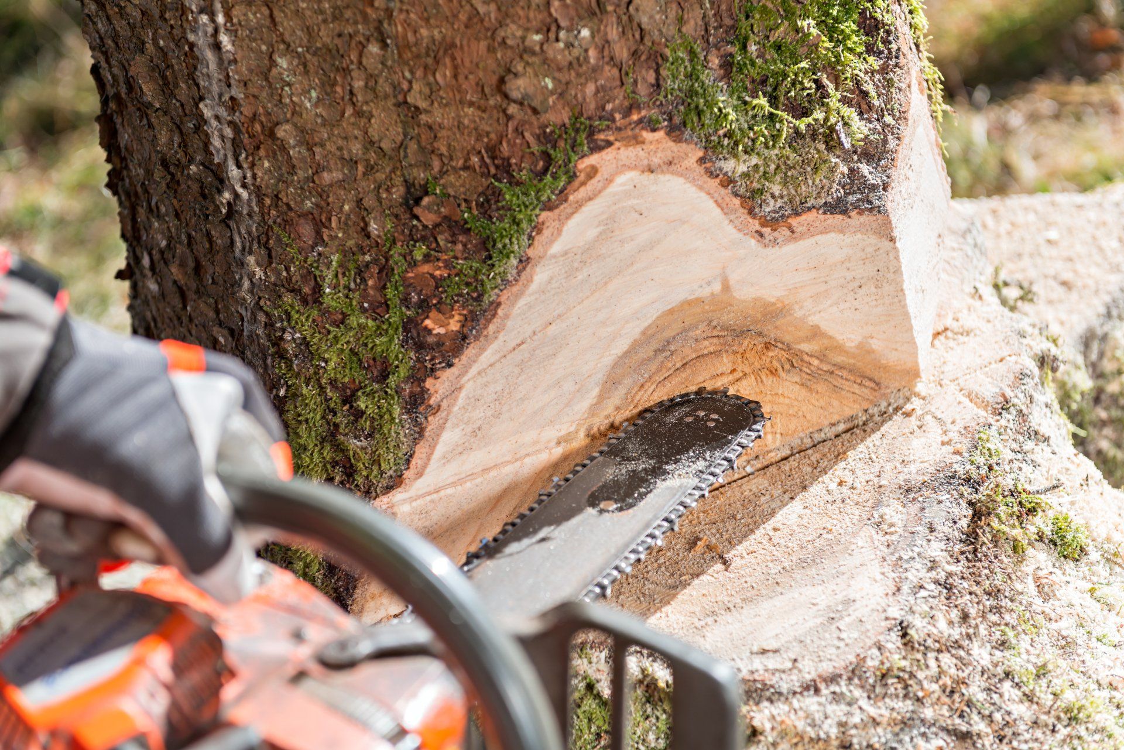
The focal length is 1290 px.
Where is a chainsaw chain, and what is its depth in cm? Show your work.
Position in the image: (665, 521)
Endpoints: (463, 570), (764, 417)
Size in the image = sqrt((764 - 463)**2 + (570 - 417)**2) = 338 px
True size ~ 24.4 cm
Distance from the camera = focal length * true size / size in the image = 1290 * 24.4 / 338 = 93.1 cm
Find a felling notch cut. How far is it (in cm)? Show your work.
Position in the image: (678, 326)
Endpoints: (381, 502), (948, 200)
Size in the image = sqrt((948 - 381)**2 + (502 - 200)**2) = 642 px
True size ~ 51.4 cm
Distance from the camera = focal length * true size / size in the image = 1290 * 51.4 / 642 = 103.3 cm
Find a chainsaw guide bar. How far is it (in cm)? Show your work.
Position in the image: (615, 505)
Endpoints: (487, 602), (754, 401)
Size in the image = sqrt((754 - 487)**2 + (602 - 401)**2) = 334 px
True size ~ 24.5 cm
Distance from the camera = focal length * true size / size in the image = 1290 * 24.5 / 334 = 94.6 cm
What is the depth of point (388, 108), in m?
0.921
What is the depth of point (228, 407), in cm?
71.4
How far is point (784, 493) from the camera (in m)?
1.059
